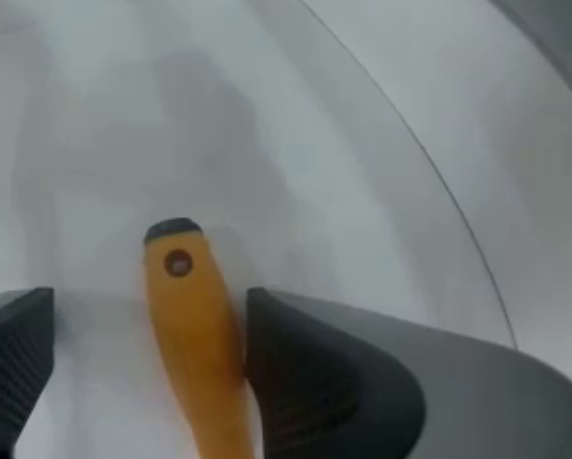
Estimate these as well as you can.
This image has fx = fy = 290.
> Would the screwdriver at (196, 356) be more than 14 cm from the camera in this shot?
no
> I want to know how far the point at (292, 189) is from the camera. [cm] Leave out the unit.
13.6
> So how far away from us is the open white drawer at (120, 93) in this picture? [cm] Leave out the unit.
12.4
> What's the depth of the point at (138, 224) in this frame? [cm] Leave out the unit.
11.3
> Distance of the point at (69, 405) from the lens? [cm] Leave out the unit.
9.4
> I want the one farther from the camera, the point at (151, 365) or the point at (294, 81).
point at (294, 81)
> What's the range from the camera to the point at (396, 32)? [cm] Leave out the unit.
14.1
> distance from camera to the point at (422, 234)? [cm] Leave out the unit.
14.8
